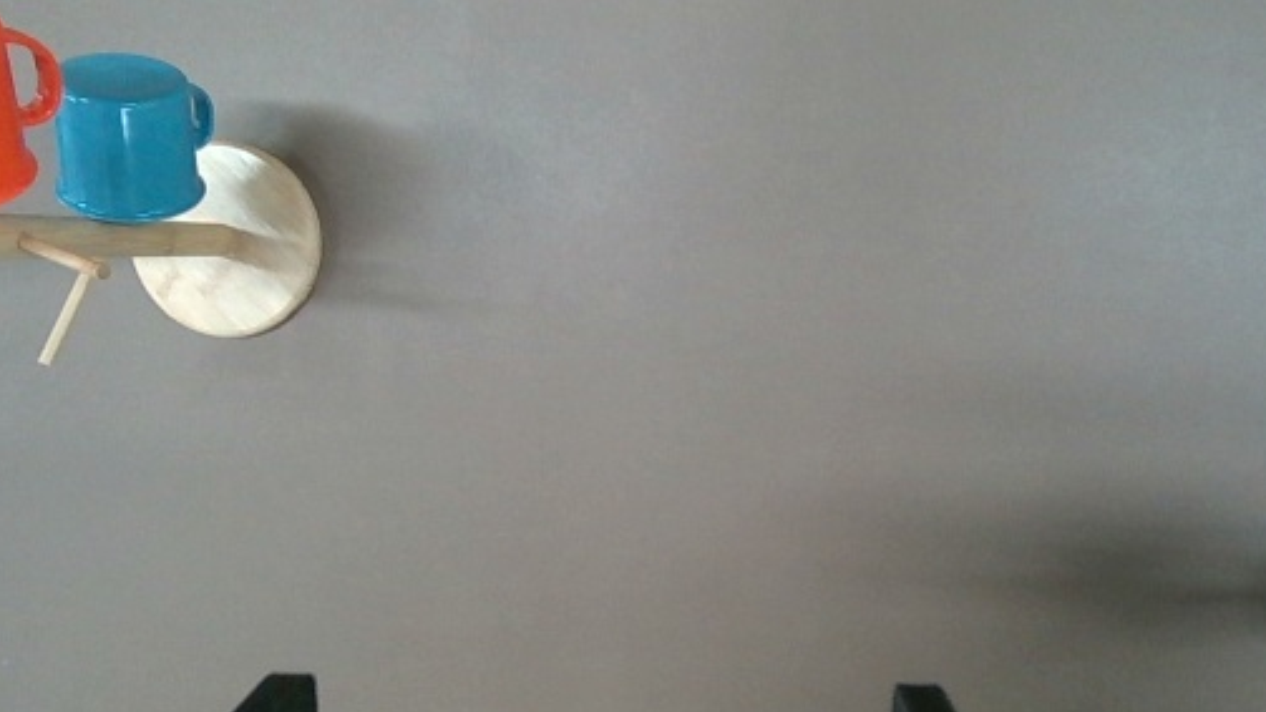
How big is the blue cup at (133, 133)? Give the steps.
Actual size ≈ 9.0 cm
Opposite edges: (123, 222), (142, 57)
Apparent size = √((142 − 123)² + (222 − 57)²) = 166 px
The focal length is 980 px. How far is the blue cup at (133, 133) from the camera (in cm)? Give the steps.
Distance = focal length × actual size ÷ apparent size = 980 × 9.0 ÷ 166 = 53.1 cm
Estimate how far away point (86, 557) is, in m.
0.702
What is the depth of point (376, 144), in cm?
65.0
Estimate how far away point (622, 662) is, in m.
0.679
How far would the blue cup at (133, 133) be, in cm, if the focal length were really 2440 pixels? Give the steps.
Distance = focal length × actual size ÷ apparent size = 2440 × 9.0 ÷ 166 = 132.3 cm
